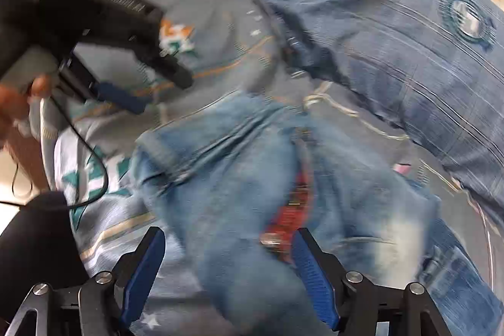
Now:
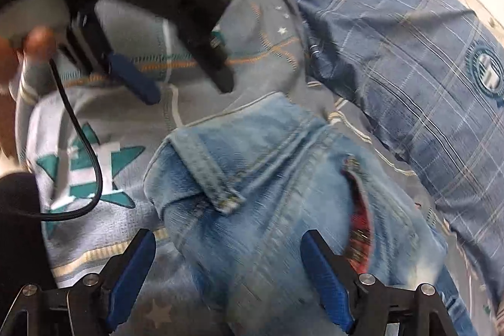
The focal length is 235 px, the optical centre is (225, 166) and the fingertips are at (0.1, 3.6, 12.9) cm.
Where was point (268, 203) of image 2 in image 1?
[217, 172]
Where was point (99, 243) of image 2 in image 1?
[109, 225]
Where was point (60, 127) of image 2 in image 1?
[78, 149]
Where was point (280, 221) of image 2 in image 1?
[227, 184]
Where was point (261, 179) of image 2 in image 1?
[210, 160]
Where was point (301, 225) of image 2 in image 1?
[248, 185]
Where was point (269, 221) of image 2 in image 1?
[216, 185]
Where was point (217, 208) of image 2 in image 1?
[172, 180]
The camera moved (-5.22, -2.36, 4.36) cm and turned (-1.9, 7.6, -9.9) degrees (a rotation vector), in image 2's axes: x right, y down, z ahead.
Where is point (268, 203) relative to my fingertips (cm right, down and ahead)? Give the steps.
In image 1: (217, 172)
Lens distortion: small
Corrected for the turn = (217, 172) rotated by (1.9, -7.6, 9.9) degrees = (185, 160)
Disparity in x = 185 - 268 = -83 px
Pixels from centre = 185 - 225 = -40 px
Depth = (focal length × move right - pixels from centre × move ahead) / disparity = (235 × (-5.22) - (-40) × 4.36) / (-83) = (-1226.7 - (-174.4)) / (-83) = -1052.3 / (-83) = 12.7 cm
Right of the camera = (x - centre x) × depth / focal length = (268 - 225) × 12.7 / 235 = 2.3 cm
Down from the camera = (y - centre y) × depth / focal length = (203 - 166) × 12.7 / 235 = 2.0 cm
From the fingertips = (right, down, depth) - fingertips = (2.3, 2.0, 12.7) - (0.1, 3.6, 12.9) = (2.2, -1.6, -0.2) cm
Would the fingertips close on that exact spot? maybe
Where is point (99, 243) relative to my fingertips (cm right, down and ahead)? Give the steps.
In image 1: (109, 225)
Lens distortion: too large to triangulate
Depth by eye ≈ 13.4 cm
Right of the camera ≈ -8.4 cm
Down from the camera ≈ 5.1 cm
From the fingertips = (right, down, depth) - fingertips = (-8.4, 5.1, 13.4) - (0.1, 3.6, 12.9) = (-8.5, 1.5, 0.5) cm
Would the fingertips close on that exact spot? no
